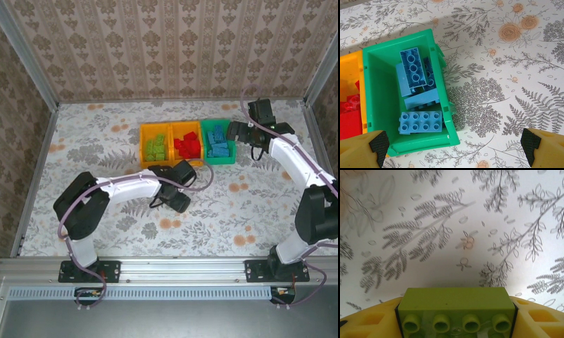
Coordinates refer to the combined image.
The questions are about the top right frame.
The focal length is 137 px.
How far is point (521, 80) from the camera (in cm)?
24.4
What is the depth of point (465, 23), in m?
0.28
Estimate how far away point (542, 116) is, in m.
0.23
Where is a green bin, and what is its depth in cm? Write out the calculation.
Location: (396, 47)
Edges: (395, 39), (415, 151)
Span in the image = √((415 − 395)² + (151 − 39)²) = 114 px
Actual span ≈ 18.2 cm
Depth = focal length × actual span / span in the image = 137 × 18.2 / 114 = 21.9 cm
